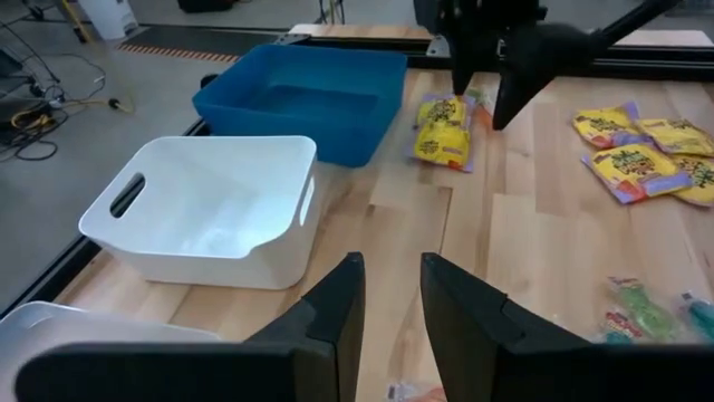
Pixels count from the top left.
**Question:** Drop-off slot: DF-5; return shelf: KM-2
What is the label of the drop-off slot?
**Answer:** The drop-off slot is labelled DF-5.

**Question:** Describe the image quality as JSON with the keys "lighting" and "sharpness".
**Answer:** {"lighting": "bright and even", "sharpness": "slightly soft"}

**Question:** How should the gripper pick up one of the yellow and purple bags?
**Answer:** Close the fingers gently on one bag so that the packaging isn't torn and the contents aren't crushed.

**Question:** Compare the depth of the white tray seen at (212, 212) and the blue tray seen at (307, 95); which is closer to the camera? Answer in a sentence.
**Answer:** That's the white tray.

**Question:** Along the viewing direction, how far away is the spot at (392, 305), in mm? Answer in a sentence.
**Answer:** It's about 321 mm away.

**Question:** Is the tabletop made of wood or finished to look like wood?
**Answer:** Yes, the tabletop has a light wood look with visible planks.

